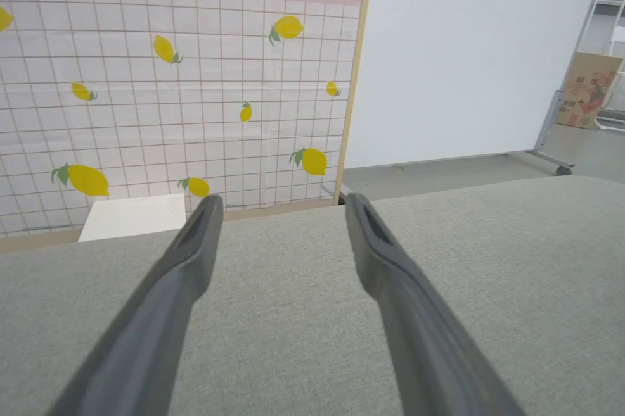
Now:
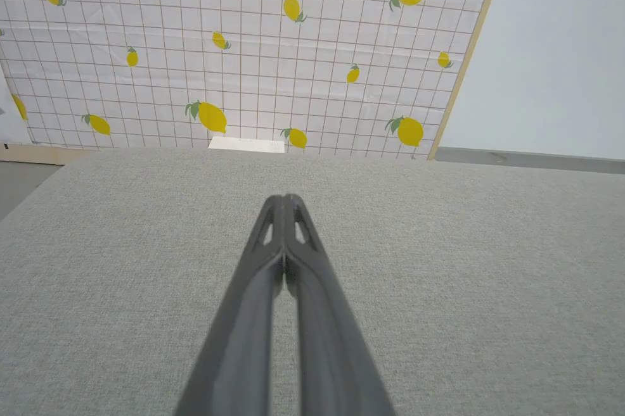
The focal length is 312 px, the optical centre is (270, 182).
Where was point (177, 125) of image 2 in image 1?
[43, 197]
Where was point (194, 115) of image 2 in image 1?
[64, 181]
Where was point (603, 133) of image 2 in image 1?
[476, 134]
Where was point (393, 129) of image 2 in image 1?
[297, 162]
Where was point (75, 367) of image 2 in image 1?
out of view
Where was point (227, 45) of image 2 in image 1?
[92, 96]
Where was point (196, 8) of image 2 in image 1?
[45, 57]
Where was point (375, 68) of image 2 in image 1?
[267, 104]
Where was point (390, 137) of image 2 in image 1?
[296, 170]
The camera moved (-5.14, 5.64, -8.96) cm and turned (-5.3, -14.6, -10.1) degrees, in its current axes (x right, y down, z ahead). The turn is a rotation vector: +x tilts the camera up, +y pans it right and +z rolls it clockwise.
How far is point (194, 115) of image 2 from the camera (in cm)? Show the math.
Same point in image 1: (64, 181)
Lens distortion: small
Corrected for the turn = (64, 181) rotated by (5.3, 14.6, 10.1) degrees = (167, 128)
Disparity in x = 167 − 194 = -27 px
Pixels from centre = 167 − 270 = -103 px
Depth = (focal length × move right − pixels from centre × move ahead) ÷ disparity = (312 × (-5.14) − (-103) × (-8.96)) ÷ (-27) = (-1603.68 − 922.88) ÷ (-27) = -2526.56 ÷ (-27) = 93.6 cm
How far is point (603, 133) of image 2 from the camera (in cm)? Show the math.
Same point in image 1: (476, 134)
Lens distortion: too large to triangulate
Depth by eye ≈ 113.9 cm
